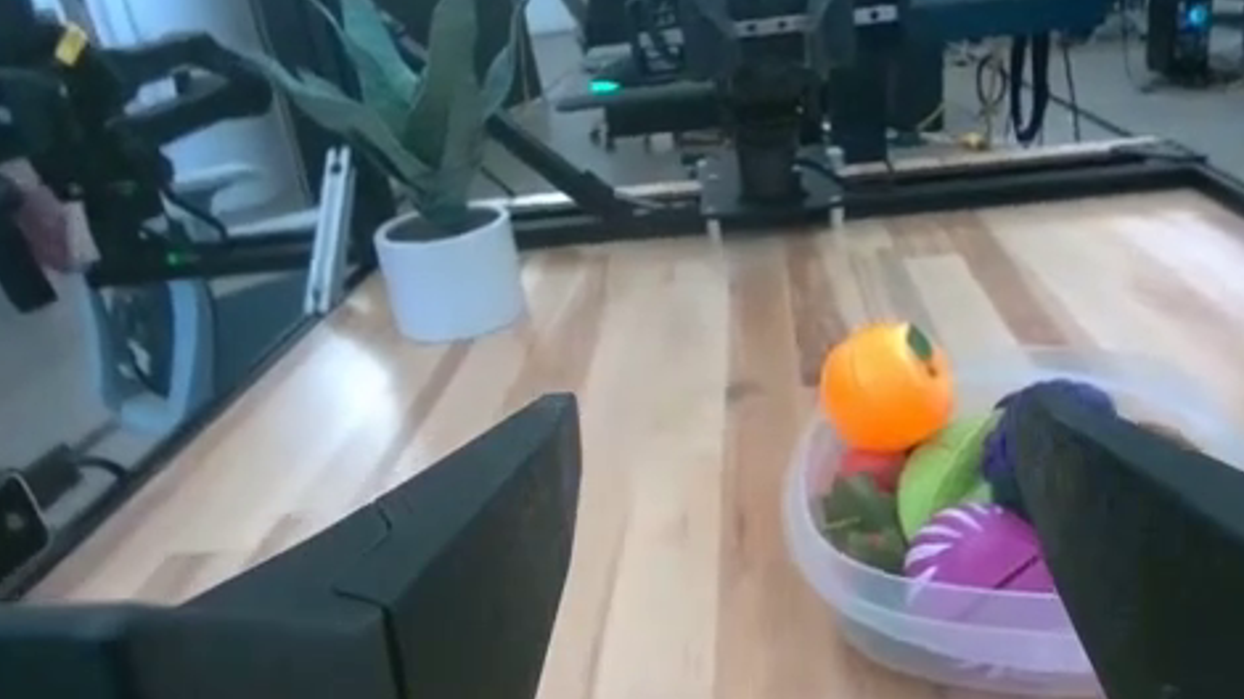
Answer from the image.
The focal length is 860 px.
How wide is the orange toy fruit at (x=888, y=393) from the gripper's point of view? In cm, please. approx. 5.3 centimeters
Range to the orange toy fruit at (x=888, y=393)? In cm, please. approx. 34.2 centimeters
